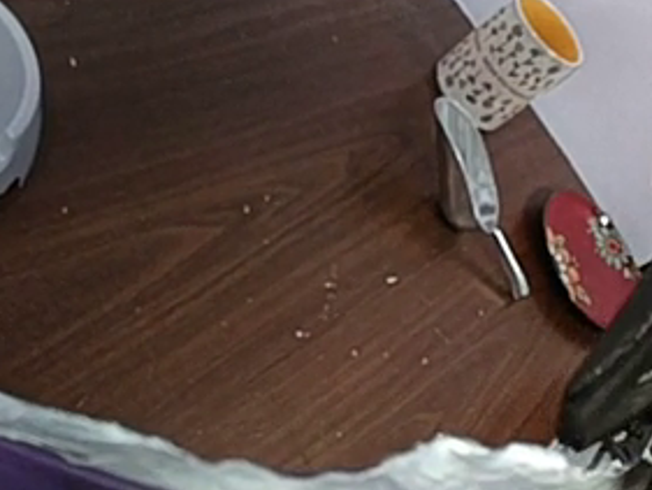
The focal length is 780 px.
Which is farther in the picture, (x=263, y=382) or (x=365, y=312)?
(x=365, y=312)

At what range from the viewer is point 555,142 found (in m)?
0.85

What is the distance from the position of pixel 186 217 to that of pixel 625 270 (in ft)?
1.65

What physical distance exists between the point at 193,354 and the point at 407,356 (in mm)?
170

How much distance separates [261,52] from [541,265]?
322 mm

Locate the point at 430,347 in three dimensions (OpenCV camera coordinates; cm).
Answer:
(7.6, 7.5, 56.6)

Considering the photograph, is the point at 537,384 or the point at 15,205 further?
the point at 537,384

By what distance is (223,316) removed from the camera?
0.47m

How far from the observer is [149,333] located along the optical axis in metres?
0.43

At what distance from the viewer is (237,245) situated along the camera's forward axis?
0.50 meters

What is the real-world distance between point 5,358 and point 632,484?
33.3 centimetres

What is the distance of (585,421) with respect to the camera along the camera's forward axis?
0.12 metres

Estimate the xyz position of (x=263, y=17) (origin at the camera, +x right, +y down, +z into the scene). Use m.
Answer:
(-0.051, -0.188, 0.626)

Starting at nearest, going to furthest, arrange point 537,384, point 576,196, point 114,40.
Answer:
point 114,40 → point 537,384 → point 576,196

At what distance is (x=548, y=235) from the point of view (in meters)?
0.70

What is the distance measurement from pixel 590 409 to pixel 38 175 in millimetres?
381

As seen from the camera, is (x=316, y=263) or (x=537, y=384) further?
(x=537, y=384)

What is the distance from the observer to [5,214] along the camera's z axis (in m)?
0.41

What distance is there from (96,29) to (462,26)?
459 millimetres

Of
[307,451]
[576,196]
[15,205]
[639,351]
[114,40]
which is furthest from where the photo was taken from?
[576,196]

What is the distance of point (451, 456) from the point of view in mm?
87

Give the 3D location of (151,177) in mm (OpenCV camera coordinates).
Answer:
(-110, -42, 483)

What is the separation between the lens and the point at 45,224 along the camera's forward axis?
420 millimetres
